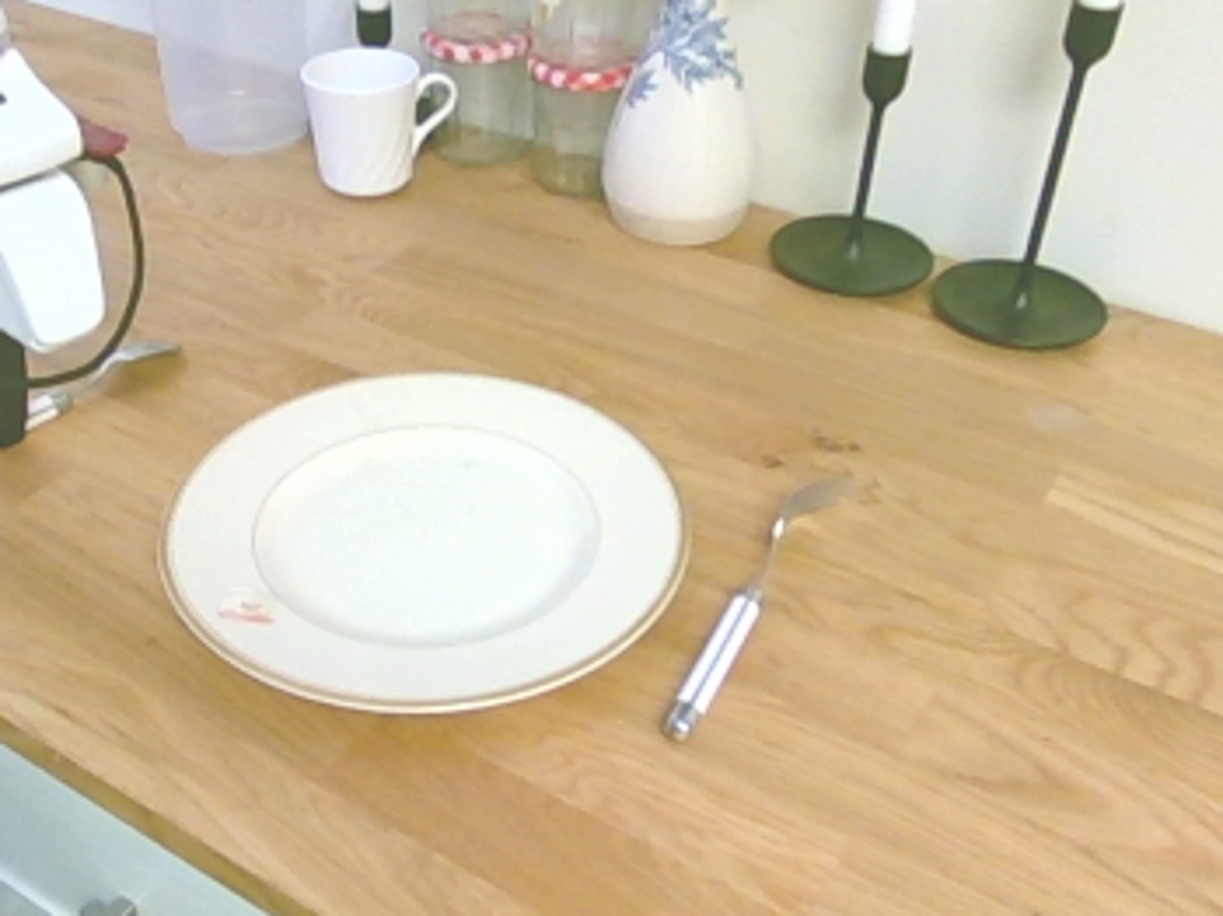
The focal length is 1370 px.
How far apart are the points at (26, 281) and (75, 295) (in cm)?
2.6
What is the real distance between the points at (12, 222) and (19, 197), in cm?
1.2
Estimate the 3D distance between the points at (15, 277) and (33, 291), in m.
0.010
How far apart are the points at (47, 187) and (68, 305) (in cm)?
5.4
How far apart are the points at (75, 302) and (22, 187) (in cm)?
5.6
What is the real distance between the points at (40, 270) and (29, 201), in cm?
3.1
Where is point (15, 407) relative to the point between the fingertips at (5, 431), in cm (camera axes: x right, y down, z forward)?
1.2, -1.2, -1.9
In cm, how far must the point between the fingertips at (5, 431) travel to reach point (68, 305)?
15.4
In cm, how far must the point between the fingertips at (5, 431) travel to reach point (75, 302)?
15.5
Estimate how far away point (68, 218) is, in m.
0.618
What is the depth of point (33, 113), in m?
0.608
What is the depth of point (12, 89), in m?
0.617
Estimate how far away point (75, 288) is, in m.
0.631
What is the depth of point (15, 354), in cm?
71.7
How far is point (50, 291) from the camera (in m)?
0.622
